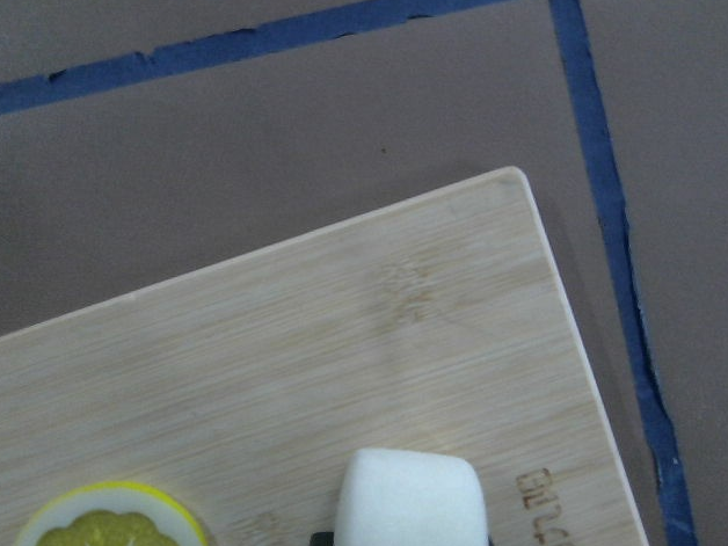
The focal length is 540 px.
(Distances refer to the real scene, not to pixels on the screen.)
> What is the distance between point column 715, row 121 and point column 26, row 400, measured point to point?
distance from point column 715, row 121 to point column 26, row 400 is roughly 228 mm
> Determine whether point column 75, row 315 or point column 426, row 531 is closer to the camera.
Of point column 426, row 531 and point column 75, row 315, the one nearer the lens is point column 426, row 531.
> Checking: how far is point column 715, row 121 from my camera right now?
Relative to the camera, point column 715, row 121 sits at a depth of 170 mm.
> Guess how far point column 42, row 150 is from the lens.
Point column 42, row 150 is at a depth of 172 mm.
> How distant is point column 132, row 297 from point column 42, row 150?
Measured point to point, point column 42, row 150 and point column 132, row 297 are 60 mm apart.
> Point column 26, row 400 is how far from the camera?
Looking through the camera, point column 26, row 400 is about 158 mm away.
